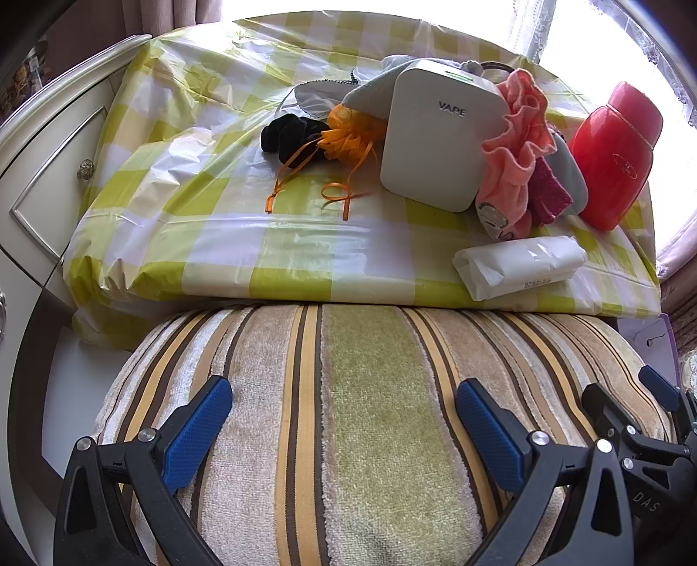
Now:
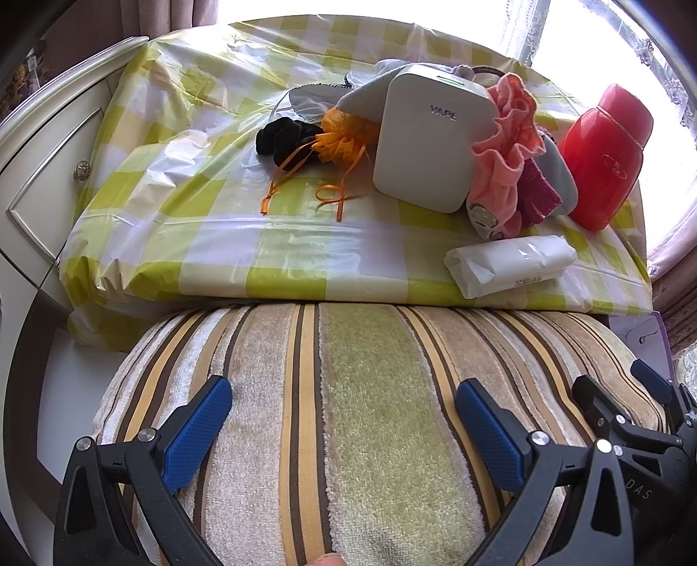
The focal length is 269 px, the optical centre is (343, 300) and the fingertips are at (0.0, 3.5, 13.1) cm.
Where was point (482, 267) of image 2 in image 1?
[491, 269]
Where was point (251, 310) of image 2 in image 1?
[254, 311]
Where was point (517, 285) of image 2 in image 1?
[527, 287]
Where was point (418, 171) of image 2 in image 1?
[426, 169]
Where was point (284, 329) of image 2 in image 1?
[286, 331]
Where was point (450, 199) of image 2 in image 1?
[459, 198]
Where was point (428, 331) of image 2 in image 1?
[433, 334]
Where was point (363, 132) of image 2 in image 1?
[370, 129]
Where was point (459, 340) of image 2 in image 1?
[464, 343]
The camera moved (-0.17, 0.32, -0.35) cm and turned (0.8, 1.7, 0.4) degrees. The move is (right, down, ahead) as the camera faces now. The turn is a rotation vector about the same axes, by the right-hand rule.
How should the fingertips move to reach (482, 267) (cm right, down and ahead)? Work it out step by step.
Match in image 1: (491, 269)
Lens distortion: too large to triangulate
Estimated depth ~ 15.4 cm
Right of the camera ~ 8.8 cm
Down from the camera ~ -2.1 cm
Offset = (right, down, depth) - fingertips = (8.8, -2.1, 15.4) - (0.0, 3.5, 13.1) = (8.8, -5.6, 2.3) cm
Between the fingers? no
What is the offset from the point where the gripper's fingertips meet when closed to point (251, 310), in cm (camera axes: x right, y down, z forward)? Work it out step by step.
Match in image 1: (254, 311)
Lens distortion: small
With the camera's turn undone = (254, 311) rotated by (-0.8, -1.7, -0.4) degrees = (245, 316)
Parallax in x = 245 - 251 = -6 px, too small to triangulate
Estimated depth ~ 16.1 cm
Right of the camera ~ -5.8 cm
Down from the camera ~ 0.6 cm
Offset = (right, down, depth) - fingertips = (-5.8, 0.6, 16.1) - (0.0, 3.5, 13.1) = (-5.8, -2.9, 3.0) cm
Between the fingers? no
